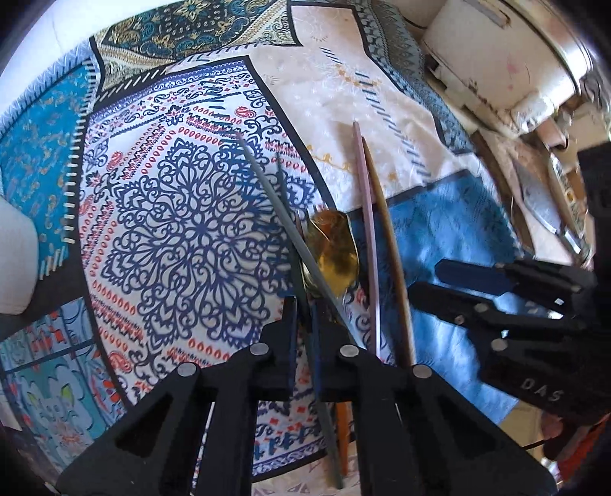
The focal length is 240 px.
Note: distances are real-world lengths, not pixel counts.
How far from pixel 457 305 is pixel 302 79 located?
218 millimetres

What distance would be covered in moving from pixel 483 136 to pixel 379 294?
0.870 feet

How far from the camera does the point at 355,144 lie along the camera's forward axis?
0.166 m

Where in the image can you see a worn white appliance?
(508,57)

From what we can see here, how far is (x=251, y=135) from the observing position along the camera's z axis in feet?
0.493

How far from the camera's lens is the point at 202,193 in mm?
132

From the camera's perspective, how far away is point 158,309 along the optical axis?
109 mm

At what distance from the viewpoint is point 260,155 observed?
0.147 m

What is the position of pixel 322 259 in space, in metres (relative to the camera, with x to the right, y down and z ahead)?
(0.009, 0.007, 0.128)

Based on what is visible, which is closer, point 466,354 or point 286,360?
point 286,360

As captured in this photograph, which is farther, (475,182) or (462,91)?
(462,91)

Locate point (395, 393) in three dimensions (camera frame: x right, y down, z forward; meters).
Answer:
(0.029, 0.048, 0.061)

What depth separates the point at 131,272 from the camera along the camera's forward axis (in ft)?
0.358

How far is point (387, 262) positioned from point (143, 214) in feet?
0.523

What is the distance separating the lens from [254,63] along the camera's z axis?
174mm

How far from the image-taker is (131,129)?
13.2 cm

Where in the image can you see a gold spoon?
(336,256)

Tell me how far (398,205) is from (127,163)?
201 mm

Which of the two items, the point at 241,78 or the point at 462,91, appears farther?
the point at 462,91

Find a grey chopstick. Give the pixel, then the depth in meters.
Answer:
[290, 226], 0.130 meters
